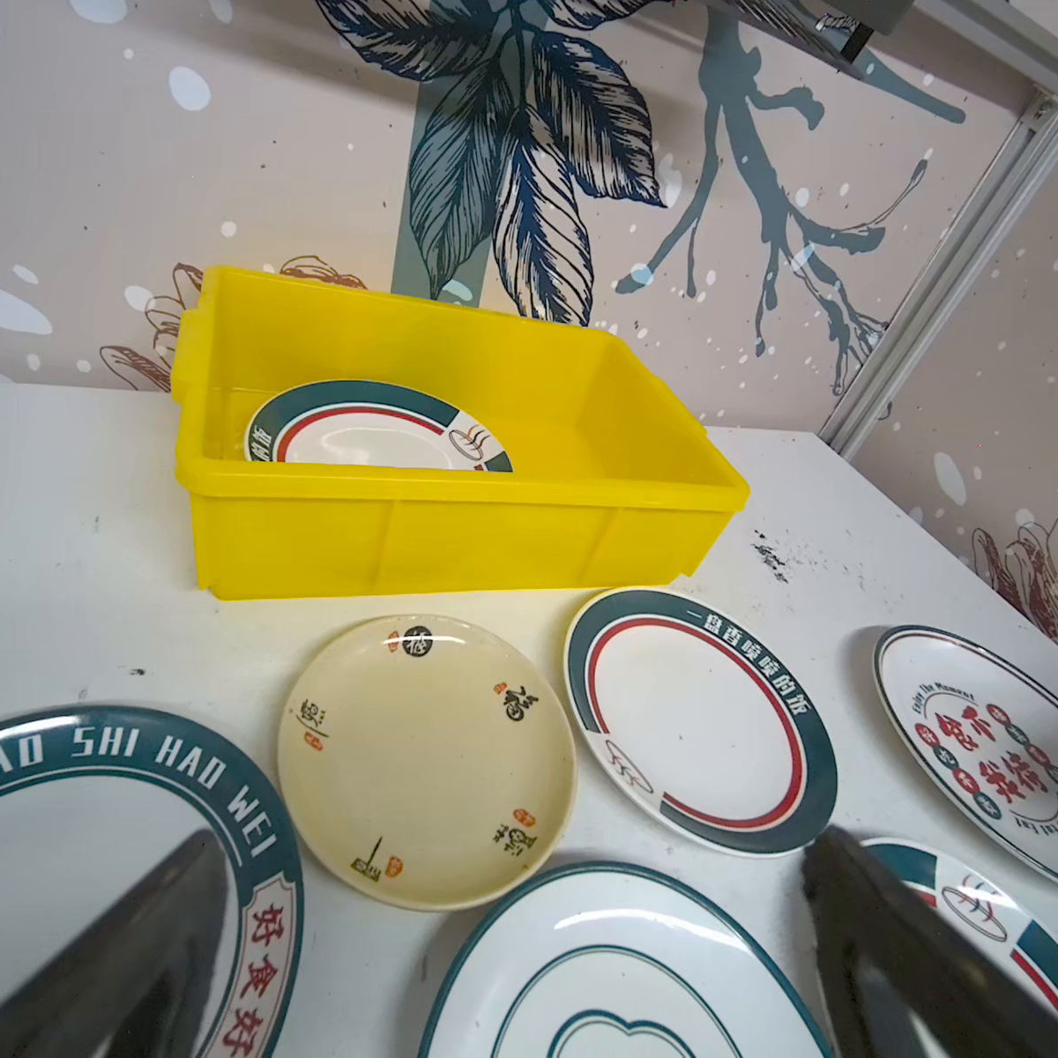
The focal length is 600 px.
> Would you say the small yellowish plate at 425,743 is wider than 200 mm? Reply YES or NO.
NO.
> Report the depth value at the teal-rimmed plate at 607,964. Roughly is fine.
Seen from the camera, the teal-rimmed plate at 607,964 lies at a depth of 260 mm.
